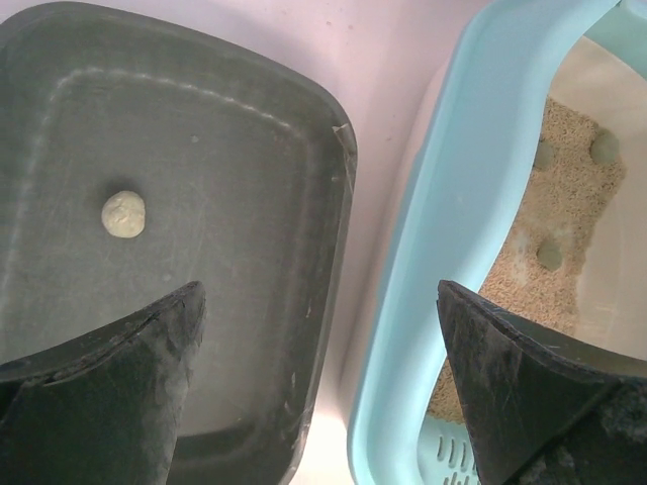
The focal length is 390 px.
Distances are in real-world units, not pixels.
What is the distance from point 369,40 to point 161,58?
20.0 centimetres

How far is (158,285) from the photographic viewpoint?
0.327m

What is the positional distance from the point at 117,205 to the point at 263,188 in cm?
11.9

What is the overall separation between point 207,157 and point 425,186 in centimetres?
18.4

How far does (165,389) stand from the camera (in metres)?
0.112

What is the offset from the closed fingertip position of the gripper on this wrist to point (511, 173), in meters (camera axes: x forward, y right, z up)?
(0.120, 0.129, 0.067)

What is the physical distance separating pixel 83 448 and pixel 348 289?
0.320 m

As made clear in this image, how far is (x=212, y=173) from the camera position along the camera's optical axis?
0.339m

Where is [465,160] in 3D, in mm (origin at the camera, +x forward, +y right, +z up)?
(306, 108, 65)

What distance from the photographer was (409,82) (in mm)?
404

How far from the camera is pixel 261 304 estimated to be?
358 mm

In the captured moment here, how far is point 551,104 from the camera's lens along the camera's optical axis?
447mm

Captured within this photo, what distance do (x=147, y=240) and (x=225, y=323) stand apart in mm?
97

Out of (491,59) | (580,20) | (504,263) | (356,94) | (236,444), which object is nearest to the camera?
(580,20)

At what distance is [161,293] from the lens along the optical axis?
12.91 inches

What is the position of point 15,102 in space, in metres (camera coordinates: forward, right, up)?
(0.265, -0.212, 0.096)

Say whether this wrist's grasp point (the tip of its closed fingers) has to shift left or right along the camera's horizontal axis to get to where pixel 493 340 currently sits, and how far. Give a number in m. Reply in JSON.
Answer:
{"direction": "right", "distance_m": 0.046}

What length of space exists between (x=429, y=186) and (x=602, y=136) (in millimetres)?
298

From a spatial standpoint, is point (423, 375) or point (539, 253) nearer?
point (423, 375)

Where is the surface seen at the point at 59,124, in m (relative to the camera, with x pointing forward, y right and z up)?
(0.298, -0.205, 0.091)

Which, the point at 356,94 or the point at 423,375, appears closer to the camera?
the point at 423,375

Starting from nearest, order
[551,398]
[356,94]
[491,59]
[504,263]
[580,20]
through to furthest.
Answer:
1. [551,398]
2. [580,20]
3. [491,59]
4. [356,94]
5. [504,263]

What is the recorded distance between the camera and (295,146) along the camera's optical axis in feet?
1.188

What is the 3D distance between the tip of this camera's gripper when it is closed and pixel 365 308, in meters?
0.251

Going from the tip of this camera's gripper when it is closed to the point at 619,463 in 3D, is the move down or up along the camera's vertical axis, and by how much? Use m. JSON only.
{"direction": "down", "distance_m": 0.017}

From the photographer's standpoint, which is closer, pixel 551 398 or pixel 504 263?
pixel 551 398

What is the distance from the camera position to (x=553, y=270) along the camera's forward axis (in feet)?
1.544
